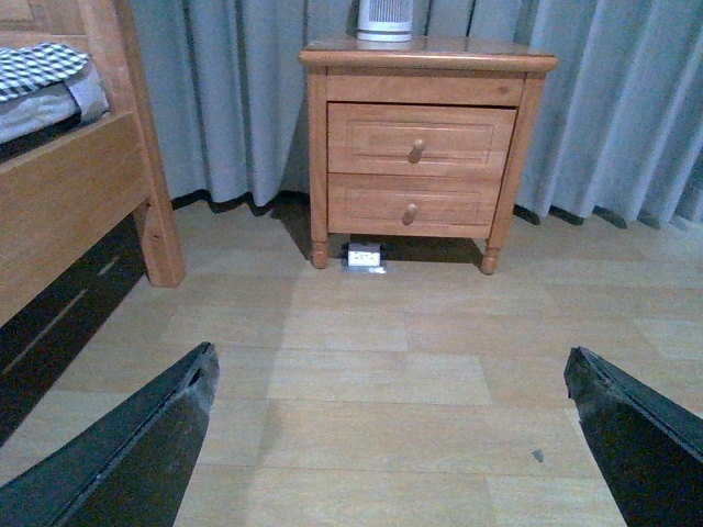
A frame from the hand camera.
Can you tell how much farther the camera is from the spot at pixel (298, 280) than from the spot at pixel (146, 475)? around 99.6 centimetres
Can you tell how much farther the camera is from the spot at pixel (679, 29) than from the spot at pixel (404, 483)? around 39.6 centimetres
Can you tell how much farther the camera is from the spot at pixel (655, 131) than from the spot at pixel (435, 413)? around 39.9 centimetres
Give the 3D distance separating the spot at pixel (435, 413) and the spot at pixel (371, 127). around 55.3 centimetres
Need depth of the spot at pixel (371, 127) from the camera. around 87.7 centimetres
